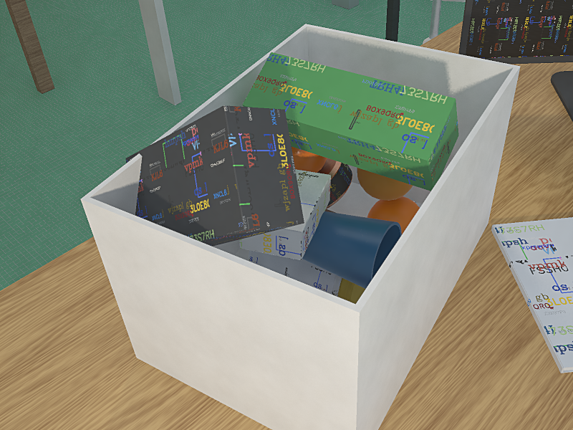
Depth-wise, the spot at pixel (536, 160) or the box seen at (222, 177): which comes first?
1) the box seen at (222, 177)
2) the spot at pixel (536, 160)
1
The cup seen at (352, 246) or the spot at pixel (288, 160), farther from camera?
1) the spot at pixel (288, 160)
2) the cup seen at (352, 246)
2
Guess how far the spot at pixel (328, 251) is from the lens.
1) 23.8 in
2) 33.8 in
1
